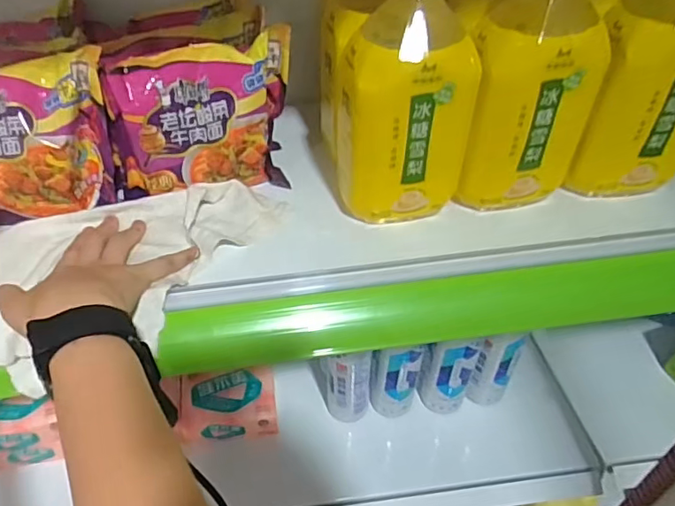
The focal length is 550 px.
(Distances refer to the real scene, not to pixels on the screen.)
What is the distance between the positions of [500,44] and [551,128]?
7.7cm

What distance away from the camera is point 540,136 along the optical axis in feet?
1.474

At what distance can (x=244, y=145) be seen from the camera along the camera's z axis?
490 millimetres

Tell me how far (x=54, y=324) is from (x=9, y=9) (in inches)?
22.76

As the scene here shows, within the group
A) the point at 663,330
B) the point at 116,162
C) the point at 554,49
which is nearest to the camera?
the point at 554,49

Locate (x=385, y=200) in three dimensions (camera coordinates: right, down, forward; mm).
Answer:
(38, -43, 466)

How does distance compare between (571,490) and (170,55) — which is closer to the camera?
(170,55)

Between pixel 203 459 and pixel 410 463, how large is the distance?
32.9cm

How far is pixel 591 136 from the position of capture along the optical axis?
18.70 inches

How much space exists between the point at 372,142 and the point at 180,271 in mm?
179

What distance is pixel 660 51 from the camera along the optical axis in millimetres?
426

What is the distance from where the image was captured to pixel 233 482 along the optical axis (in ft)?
2.385

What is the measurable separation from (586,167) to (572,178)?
0.013m

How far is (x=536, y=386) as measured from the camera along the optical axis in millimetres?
828

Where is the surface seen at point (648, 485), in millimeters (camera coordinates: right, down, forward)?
(341, 258, 638)

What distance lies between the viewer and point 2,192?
447 mm

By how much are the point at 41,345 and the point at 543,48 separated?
0.375 metres

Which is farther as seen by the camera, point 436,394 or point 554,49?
point 436,394

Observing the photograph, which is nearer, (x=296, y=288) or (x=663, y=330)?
(x=296, y=288)

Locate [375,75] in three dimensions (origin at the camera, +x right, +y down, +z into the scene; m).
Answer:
(0.025, -0.123, 0.402)

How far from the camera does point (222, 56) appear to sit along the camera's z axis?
45.1 cm

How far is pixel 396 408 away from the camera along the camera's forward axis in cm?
78.8

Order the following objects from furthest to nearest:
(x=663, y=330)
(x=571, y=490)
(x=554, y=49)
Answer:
(x=663, y=330), (x=571, y=490), (x=554, y=49)
